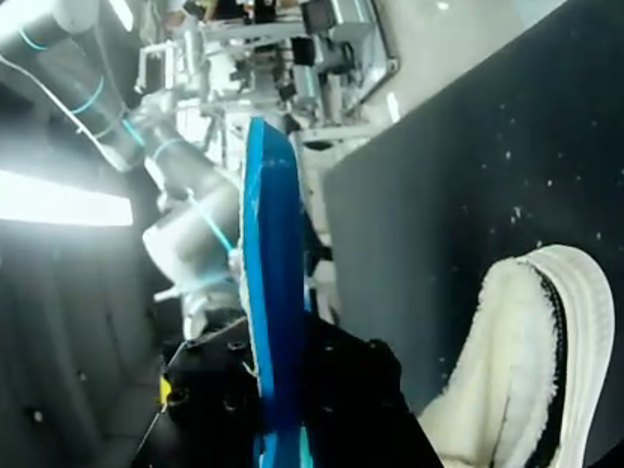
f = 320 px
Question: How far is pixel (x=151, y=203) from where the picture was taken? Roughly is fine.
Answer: about 502 centimeters

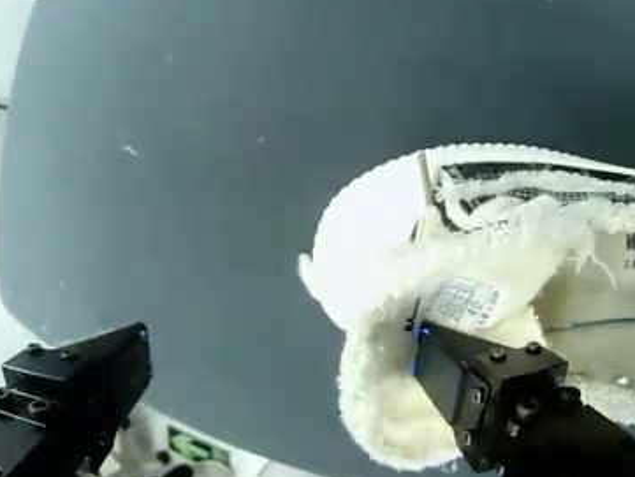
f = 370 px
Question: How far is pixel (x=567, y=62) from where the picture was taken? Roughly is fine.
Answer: about 16 centimeters

